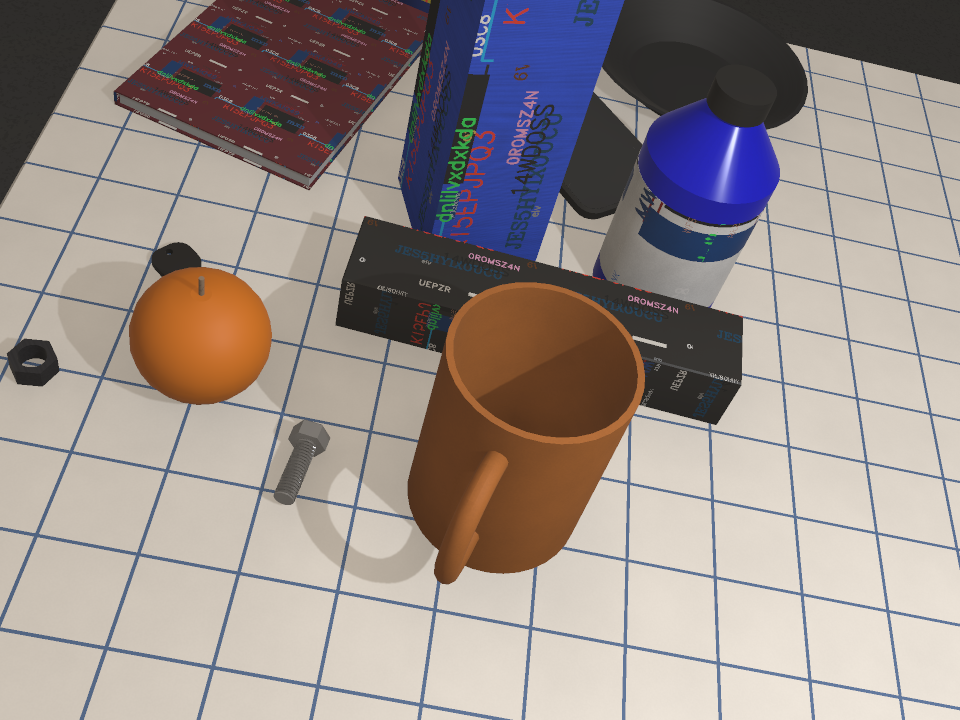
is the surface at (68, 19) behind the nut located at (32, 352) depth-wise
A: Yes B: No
A
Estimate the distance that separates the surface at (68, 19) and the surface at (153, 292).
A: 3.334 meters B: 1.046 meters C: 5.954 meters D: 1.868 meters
D
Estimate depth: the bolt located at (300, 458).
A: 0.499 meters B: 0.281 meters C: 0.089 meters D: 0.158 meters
A
